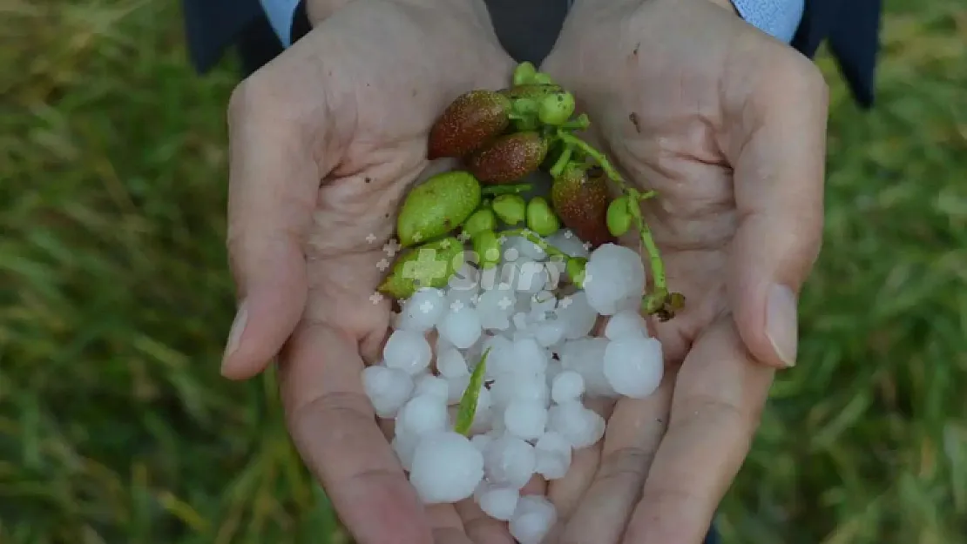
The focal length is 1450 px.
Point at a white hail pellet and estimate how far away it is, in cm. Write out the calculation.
Pixel: (446, 467)
Opposite edges: (416, 493), (471, 444)
Span in the image = sqrt((471 - 416)^2 + (493 - 444)^2) = 74 px
True span ≈ 1.5 cm
Depth = focal length * true span / span in the image = 1450 * 1.5 / 74 = 29.4 cm
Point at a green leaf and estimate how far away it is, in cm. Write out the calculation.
Pixel: (471, 397)
Opposite edges: (460, 433), (487, 348)
Span in the image = sqrt((487 - 460)^2 + (433 - 348)^2) = 89 px
True span ≈ 1.9 cm
Depth = focal length * true span / span in the image = 1450 * 1.9 / 89 = 31.0 cm
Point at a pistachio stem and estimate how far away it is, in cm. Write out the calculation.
Pixel: (644, 231)
Opposite edges: (563, 130), (664, 308)
Span in the image = sqrt((664 - 563)^2 + (308 - 130)^2) = 205 px
True span ≈ 4.5 cm
Depth = focal length * true span / span in the image = 1450 * 4.5 / 205 = 31.8 cm
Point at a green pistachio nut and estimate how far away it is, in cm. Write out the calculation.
Pixel: (423, 268)
Opposite edges: (380, 292), (463, 245)
Span in the image = sqrt((463 - 380)^2 + (292 - 245)^2) = 95 px
True span ≈ 2.2 cm
Depth = focal length * true span / span in the image = 1450 * 2.2 / 95 = 33.6 cm
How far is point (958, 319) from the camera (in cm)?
42.3
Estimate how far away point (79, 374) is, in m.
0.410
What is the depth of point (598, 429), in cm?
31.5
